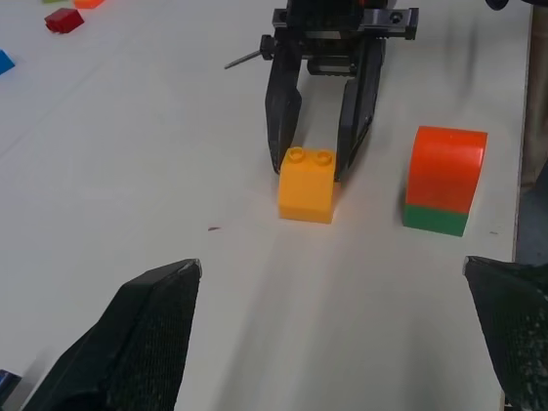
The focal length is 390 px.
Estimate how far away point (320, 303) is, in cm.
19.6
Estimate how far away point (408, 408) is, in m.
0.16
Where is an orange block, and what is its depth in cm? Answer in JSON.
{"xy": [307, 170], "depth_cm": 21.8}
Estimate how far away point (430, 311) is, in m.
0.18
